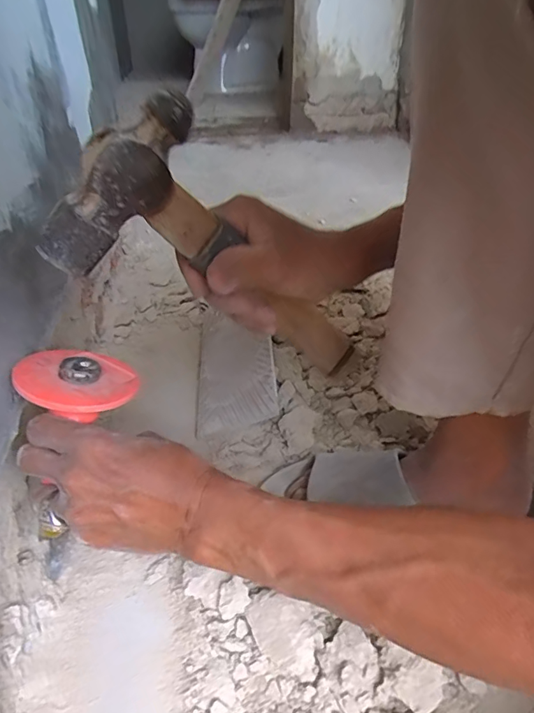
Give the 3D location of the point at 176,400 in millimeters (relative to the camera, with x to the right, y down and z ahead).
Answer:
(-114, 56, 601)

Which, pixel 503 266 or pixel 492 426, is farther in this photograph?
pixel 492 426

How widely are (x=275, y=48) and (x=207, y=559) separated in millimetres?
2610

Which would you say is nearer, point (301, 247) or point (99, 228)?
point (99, 228)

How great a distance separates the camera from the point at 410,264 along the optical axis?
270mm

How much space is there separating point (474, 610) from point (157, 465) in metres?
0.187

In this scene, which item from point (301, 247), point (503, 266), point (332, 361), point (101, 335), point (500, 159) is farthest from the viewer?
point (101, 335)

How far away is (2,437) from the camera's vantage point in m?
0.293

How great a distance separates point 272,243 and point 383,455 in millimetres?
213

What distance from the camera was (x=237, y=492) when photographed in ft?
0.934

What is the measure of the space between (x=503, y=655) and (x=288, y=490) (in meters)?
0.263

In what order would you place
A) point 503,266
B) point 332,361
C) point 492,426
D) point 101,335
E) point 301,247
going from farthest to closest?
point 101,335, point 332,361, point 492,426, point 301,247, point 503,266

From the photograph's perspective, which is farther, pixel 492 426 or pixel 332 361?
pixel 332 361

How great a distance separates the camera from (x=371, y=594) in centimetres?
22.2

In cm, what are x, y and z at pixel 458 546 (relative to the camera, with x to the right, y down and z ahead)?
(8.6, 8.5, 21.2)

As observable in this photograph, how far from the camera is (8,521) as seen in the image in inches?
13.20

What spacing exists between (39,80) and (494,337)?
417 millimetres

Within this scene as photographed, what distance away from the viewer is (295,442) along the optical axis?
1.629ft

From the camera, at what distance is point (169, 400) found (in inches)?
23.64

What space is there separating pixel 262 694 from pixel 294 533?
16.5 cm

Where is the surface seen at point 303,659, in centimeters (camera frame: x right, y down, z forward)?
(2.6, 21.3, 33.4)

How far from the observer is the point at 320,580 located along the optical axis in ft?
0.783

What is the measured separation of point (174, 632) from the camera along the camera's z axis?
14.40 inches
